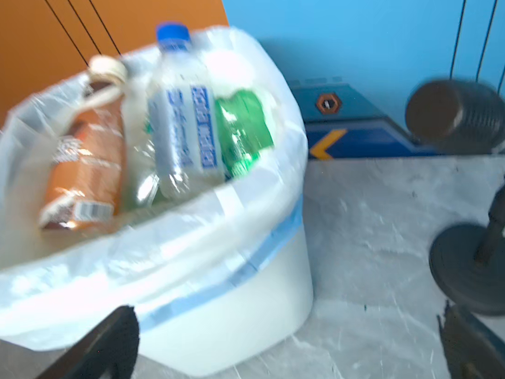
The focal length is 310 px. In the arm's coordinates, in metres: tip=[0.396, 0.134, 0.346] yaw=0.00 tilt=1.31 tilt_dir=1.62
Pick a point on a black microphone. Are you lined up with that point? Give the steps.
Black microphone: at (460, 117)
Where the gripper would land if it went straight down: below the picture
Offset right in the picture ≈ 0.091 m
Offset up in the picture ≈ 0.092 m
Picture right, in the arm's axes = (cos(yaw), sin(yaw)) = (cos(0.00), sin(0.00)) = (1.000, 0.000)
Picture up, in the arm's axes = (-sin(yaw), cos(yaw)) = (0.000, 1.000)
Move = offset right × picture right + offset up × picture up = 0.091 × (1.000, 0.000) + 0.092 × (0.000, 1.000) = (0.091, 0.092) m
Target = tip + move = (0.396, 0.134) + (0.091, 0.092) = (0.487, 0.226) m
Length of the move = √(0.091² + 0.092²) = 0.129 m
Lined up (within 0.02 m)? 0.129 ≥ 0.02, so no
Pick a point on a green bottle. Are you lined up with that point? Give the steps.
Green bottle: at (242, 130)
Where the gripper would land if it went straight down: below the picture
Offset right in the picture ≈ -0.064 m
Offset up in the picture ≈ 0.218 m
Picture right, in the arm's axes = (cos(yaw), sin(yaw)) = (cos(0.00), sin(0.00)) = (1.000, 0.000)
Picture up, in the arm's axes = (-sin(yaw), cos(yaw)) = (0.000, 1.000)
Move = offset right × picture right + offset up × picture up = -0.064 × (1.000, 0.000) + 0.218 × (0.000, 1.000) = (-0.064, 0.218) m
Target = tip + move = (0.396, 0.134) + (-0.064, 0.218) = (0.332, 0.352) m
Length of the move = √((-0.064)² + 0.218²) = 0.227 m
Lined up (within 0.02 m)? 0.227 ≥ 0.02, so no
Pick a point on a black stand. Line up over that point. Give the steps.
Black stand: at (479, 266)
Where the gripper would land if it went straight down: below the picture
Offset right in the picture ≈ 0.190 m
Offset up in the picture ≈ 0.155 m
Picture right, in the arm's axes = (cos(yaw), sin(yaw)) = (cos(0.00), sin(0.00)) = (1.000, 0.000)
Picture up, in the arm's axes = (-sin(yaw), cos(yaw)) = (0.000, 1.000)
Move = offset right × picture right + offset up × picture up = 0.190 × (1.000, 0.000) + 0.155 × (0.000, 1.000) = (0.190, 0.155) m
Target = tip + move = (0.396, 0.134) + (0.190, 0.155) = (0.586, 0.289) m
Length of the move = √(0.190² + 0.155²) = 0.245 m
Lined up to begin with (within 0.02 m)? 0.245 ≥ 0.02, so no
